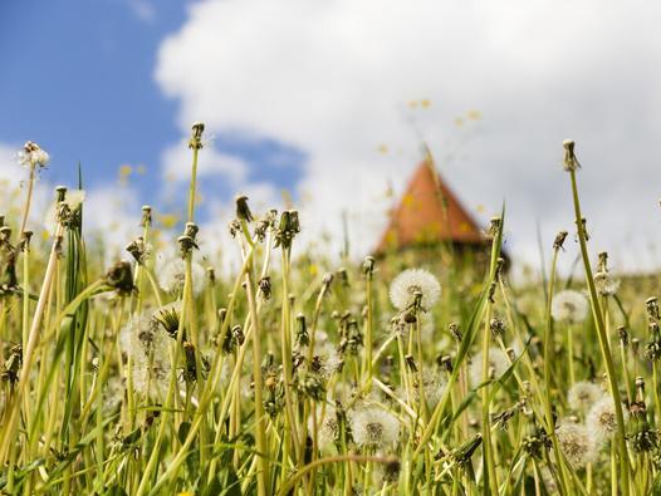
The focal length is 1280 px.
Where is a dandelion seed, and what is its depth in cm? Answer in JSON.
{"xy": [414, 288], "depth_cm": 110.4}
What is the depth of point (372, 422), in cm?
107.6
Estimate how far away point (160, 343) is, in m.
1.081
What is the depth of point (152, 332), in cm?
107.0
